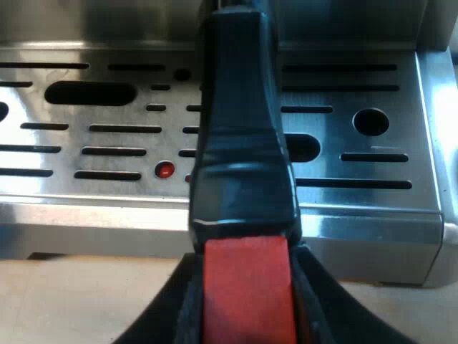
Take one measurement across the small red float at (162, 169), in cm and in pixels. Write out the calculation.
Real size: about 1.1 cm
Opposite edges: (155, 169), (174, 169)
Size in the image = 174 - 155 = 19 px
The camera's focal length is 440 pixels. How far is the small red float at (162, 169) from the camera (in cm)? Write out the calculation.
Depth = focal length * real size / size in the image = 440 * 1.1 / 19 = 25.5 cm
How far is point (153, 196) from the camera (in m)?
0.229
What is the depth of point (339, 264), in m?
0.228
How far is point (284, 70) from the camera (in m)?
0.265
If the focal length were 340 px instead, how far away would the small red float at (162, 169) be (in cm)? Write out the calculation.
Depth = focal length * real size / size in the image = 340 * 1.1 / 19 = 19.7 cm
